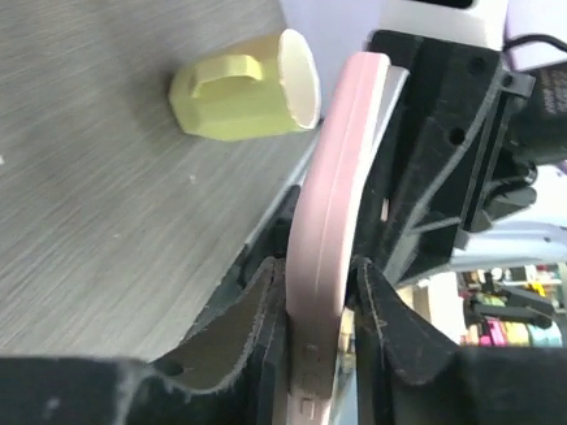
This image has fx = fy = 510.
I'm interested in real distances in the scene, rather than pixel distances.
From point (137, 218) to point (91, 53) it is 12.2 cm.
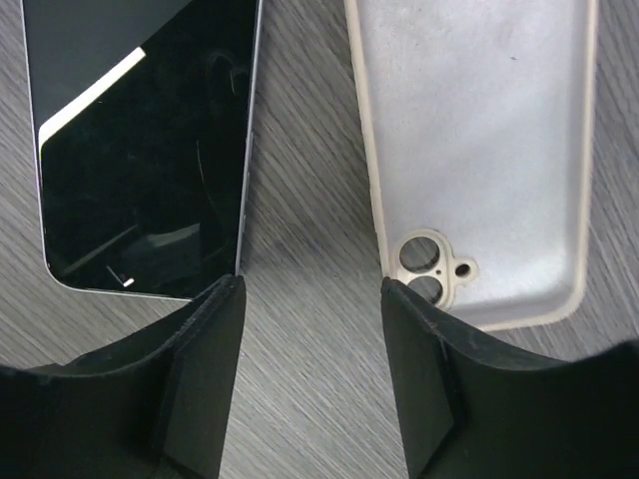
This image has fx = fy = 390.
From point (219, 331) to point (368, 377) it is 9.7 cm.
